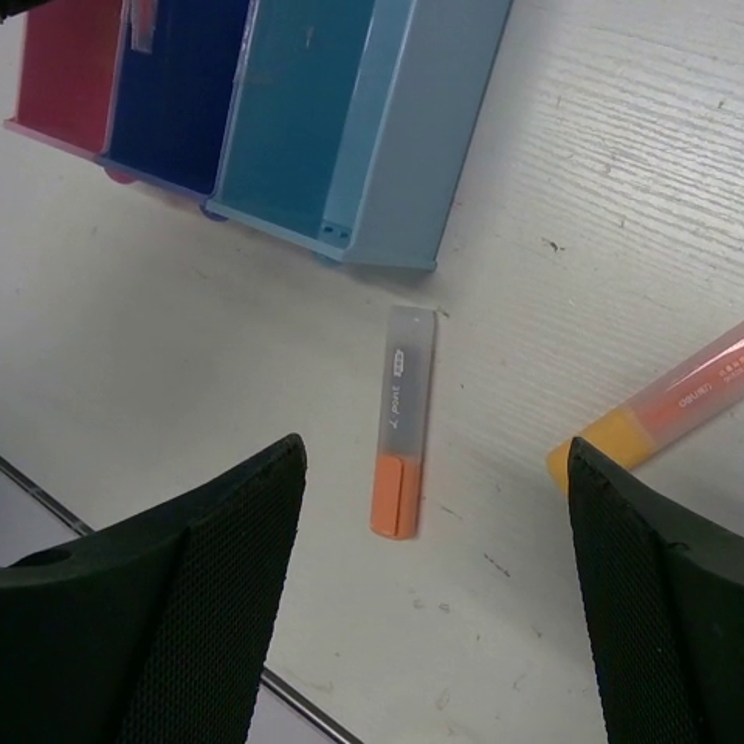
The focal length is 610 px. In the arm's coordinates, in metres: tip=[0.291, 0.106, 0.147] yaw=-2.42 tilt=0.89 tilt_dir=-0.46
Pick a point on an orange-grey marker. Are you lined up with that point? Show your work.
Orange-grey marker: at (409, 324)
Going straight down, the gripper lands at: (576, 397)
Gap right in the picture ≈ -0.079 m
Gap up in the picture ≈ 0.031 m
Picture right, in the arm's axes = (cos(yaw), sin(yaw)) = (cos(-2.42), sin(-2.42)) = (-0.751, -0.661)
Picture up, in the arm's axes = (-sin(yaw), cos(yaw)) = (0.661, -0.751)
Move = gap right · picture right + gap up · picture up = -0.079 · (-0.751, -0.661) + 0.031 · (0.661, -0.751) = (0.080, 0.029) m
Target = tip + move = (0.291, 0.106) + (0.080, 0.029) = (0.371, 0.135) m
Length of the move = √(0.080² + 0.029²) = 0.085 m
Lined up (within 0.02 m)? 0.085 ≥ 0.02, so no
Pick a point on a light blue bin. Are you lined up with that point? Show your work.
Light blue bin: at (358, 93)
Going straight down, the gripper lands at: (576, 397)
Gap right in the picture ≈ -0.111 m
Gap up in the picture ≈ 0.145 m
Picture right, in the arm's axes = (cos(yaw), sin(yaw)) = (cos(-2.42), sin(-2.42)) = (-0.751, -0.661)
Picture up, in the arm's axes = (-sin(yaw), cos(yaw)) = (0.661, -0.751)
Move = gap right · picture right + gap up · picture up = -0.111 · (-0.751, -0.661) + 0.145 · (0.661, -0.751) = (0.179, -0.036) m
Target = tip + move = (0.291, 0.106) + (0.179, -0.036) = (0.470, 0.070) m
Length of the move = √(0.179² + (-0.036)²) = 0.183 m
Lined up (within 0.02 m)? 0.183 ≥ 0.02, so no
